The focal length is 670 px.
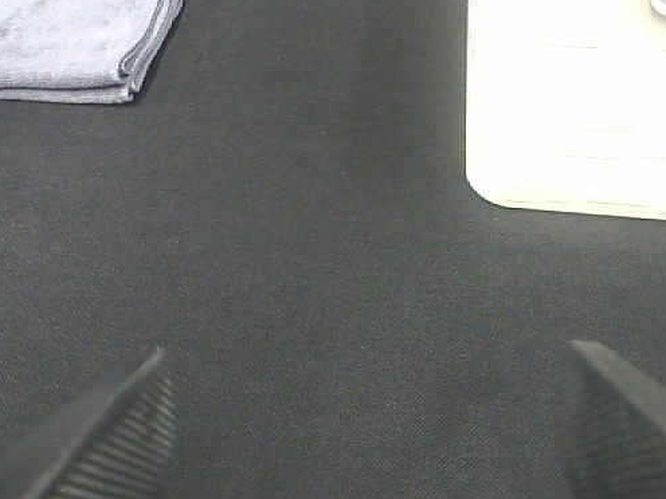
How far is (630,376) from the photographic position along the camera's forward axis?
0.333ft

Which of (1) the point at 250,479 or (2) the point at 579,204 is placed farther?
(2) the point at 579,204

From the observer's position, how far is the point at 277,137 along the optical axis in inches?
19.83

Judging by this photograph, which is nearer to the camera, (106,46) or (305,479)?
(305,479)

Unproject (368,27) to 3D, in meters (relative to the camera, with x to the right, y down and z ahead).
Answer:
(0.031, -0.196, 0.585)

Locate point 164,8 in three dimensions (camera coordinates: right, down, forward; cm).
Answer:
(-14.5, -20.8, 58.2)

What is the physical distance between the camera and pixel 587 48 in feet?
1.104

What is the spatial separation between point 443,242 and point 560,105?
0.386 ft

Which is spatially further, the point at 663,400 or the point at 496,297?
the point at 496,297

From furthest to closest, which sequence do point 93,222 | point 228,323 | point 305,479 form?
1. point 93,222
2. point 228,323
3. point 305,479

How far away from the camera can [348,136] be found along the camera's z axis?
1.652 ft

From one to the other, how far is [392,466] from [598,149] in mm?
217

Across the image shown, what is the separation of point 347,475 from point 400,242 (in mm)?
155

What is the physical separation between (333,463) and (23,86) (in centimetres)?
37.6

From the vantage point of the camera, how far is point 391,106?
20.55 inches

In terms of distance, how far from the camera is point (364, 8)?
0.601 meters

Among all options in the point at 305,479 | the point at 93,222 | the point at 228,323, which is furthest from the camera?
the point at 93,222

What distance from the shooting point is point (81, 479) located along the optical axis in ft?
0.283

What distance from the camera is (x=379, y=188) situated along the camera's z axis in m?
0.471

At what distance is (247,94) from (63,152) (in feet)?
0.467

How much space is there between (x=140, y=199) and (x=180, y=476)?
197mm

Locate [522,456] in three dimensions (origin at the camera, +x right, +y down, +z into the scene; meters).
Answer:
(0.100, 0.109, 0.355)

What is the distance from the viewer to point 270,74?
548 mm
